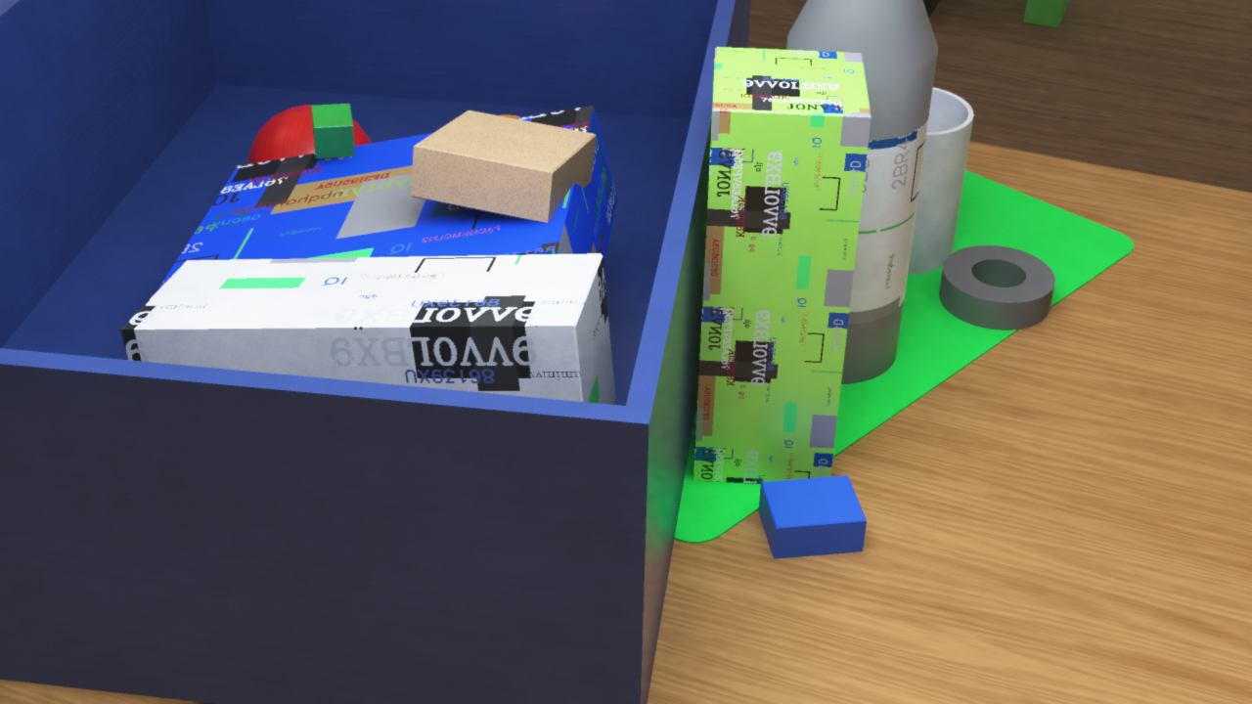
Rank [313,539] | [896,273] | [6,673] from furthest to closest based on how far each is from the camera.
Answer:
[896,273] → [6,673] → [313,539]

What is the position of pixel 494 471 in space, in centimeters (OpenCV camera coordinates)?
(-4.9, 4.4, 59.0)

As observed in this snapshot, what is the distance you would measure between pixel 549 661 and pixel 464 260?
17.8 centimetres

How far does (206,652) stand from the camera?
0.665 meters

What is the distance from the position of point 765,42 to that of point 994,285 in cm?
243.2

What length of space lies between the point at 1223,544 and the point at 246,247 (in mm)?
509

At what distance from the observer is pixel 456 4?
112.5cm

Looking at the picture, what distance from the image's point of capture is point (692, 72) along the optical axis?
113.0 cm

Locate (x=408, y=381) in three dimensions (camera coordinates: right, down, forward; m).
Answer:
(-0.089, 0.012, 0.651)

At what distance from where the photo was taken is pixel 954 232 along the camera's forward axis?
987 mm

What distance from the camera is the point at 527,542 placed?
60.7cm

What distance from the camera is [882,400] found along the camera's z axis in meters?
0.873

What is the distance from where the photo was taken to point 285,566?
24.85 inches

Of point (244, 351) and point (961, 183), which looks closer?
point (244, 351)

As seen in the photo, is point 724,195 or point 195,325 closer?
point 195,325

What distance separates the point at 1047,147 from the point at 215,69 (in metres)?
2.081

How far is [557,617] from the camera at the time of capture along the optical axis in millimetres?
627
